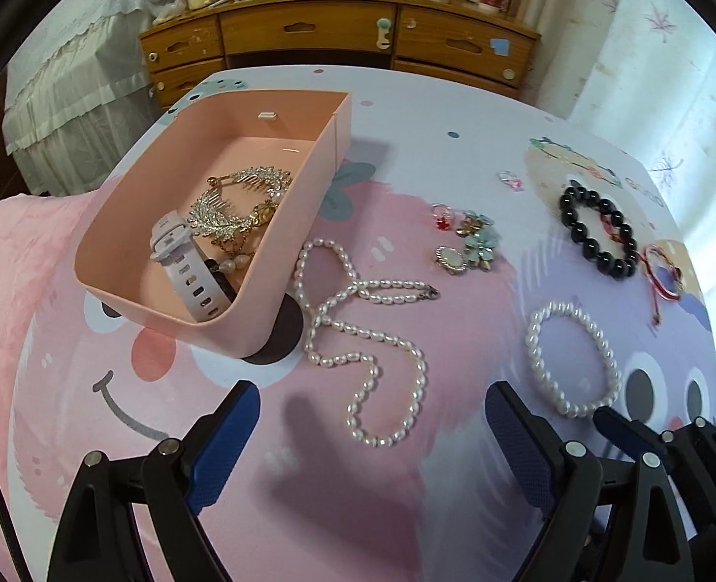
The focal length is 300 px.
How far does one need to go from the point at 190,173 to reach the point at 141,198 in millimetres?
47

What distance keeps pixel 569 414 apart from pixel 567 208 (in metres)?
0.15

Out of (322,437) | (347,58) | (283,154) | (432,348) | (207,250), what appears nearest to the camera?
(322,437)

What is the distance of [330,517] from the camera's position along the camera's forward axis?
0.11 metres

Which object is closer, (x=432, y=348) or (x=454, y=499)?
(x=454, y=499)

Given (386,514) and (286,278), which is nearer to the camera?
(386,514)

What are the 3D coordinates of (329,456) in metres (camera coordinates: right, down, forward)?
(-0.013, 0.073, 0.120)

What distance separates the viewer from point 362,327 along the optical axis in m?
0.15

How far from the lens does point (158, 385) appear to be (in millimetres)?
130

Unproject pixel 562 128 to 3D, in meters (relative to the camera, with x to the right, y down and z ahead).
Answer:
(0.252, -0.208, 0.275)

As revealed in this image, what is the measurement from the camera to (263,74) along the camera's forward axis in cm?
30.0

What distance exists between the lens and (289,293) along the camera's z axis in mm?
158

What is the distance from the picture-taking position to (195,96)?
28.1 cm

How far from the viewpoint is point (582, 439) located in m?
0.12

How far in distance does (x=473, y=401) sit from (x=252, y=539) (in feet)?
0.41

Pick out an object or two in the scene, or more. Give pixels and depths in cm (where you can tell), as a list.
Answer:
- box (213, 324): 10.0 cm
- watch (183, 259): 10.3 cm
- bedspread (18, 252)
- black bracelet (597, 234)
- red cord (661, 274)
- gold comb (243, 199): 18.6 cm

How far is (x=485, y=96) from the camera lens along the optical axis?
0.29 m

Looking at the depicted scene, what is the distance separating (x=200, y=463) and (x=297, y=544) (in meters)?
0.08
